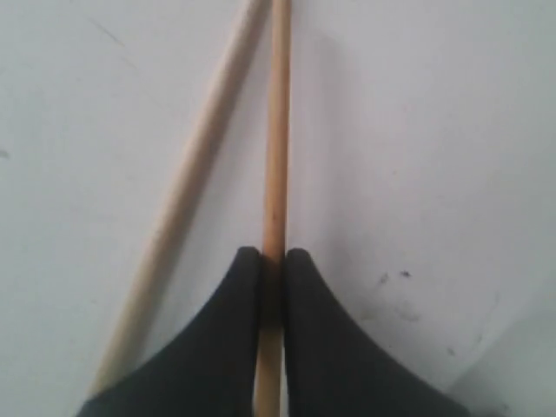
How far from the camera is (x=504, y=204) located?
14.1cm

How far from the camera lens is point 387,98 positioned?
0.137m

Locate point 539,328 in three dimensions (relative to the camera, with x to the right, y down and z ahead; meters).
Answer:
(0.089, 0.047, 0.146)

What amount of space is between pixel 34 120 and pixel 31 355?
2.85 inches

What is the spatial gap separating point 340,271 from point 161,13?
98 millimetres

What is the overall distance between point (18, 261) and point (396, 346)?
122 millimetres

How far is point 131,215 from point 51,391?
61 millimetres

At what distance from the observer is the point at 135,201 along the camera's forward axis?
5.21 inches

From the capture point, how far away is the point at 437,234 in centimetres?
14.0

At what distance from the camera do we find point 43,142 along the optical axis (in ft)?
0.418

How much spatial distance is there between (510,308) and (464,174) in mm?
49

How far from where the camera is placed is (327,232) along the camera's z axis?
13.8cm

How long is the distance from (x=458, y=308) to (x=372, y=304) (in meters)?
0.029

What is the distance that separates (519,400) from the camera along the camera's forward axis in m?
0.147

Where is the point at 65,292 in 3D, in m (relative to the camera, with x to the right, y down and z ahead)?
(-0.065, 0.032, 0.133)

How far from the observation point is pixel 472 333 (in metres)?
0.144

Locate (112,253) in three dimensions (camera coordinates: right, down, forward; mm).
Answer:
(-51, 20, 134)

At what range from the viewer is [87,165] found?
0.129m
